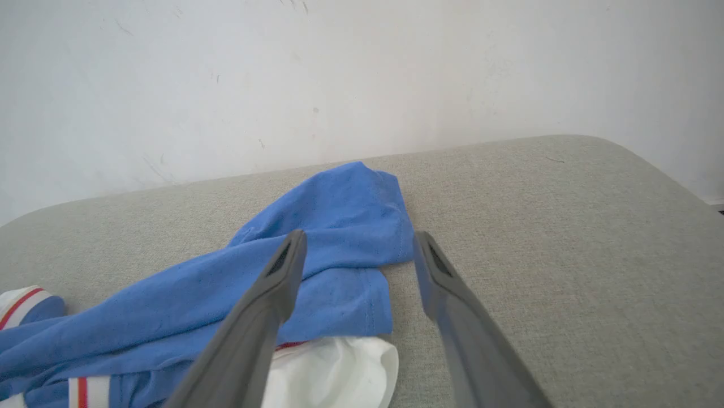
**Question:** How far is the spot at (435, 134) from where the picture was taken? [centimetres]
**Answer:** 51.9 cm

**Question:** Estimate depth: the spot at (319, 280). [centimetres]
**Answer:** 20.1 cm

**Question:** How far away does the garment at pixel (339, 226) sit from the point where this was shot? [centimetres]
**Answer:** 24.7 cm

**Question:** i need the depth for the spot at (276, 313)
[centimetres]
**Answer:** 8.1 cm

**Question:** Range to the spot at (640, 41)? [centimetres]
**Answer:** 40.7 cm

